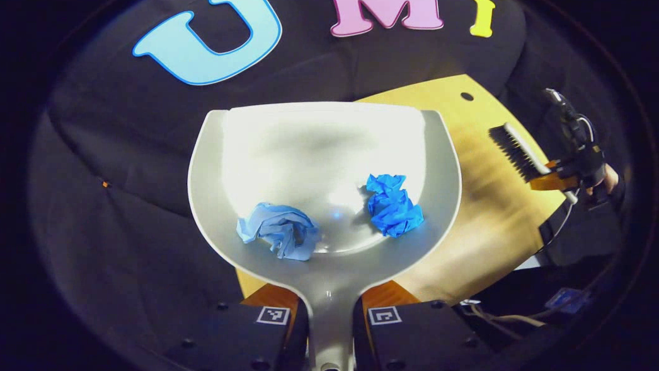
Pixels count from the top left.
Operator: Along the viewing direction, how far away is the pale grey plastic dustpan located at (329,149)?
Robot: Roughly 14.9 centimetres
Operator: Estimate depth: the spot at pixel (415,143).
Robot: Roughly 15.2 centimetres
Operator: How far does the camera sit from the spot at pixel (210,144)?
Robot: Roughly 12.9 centimetres
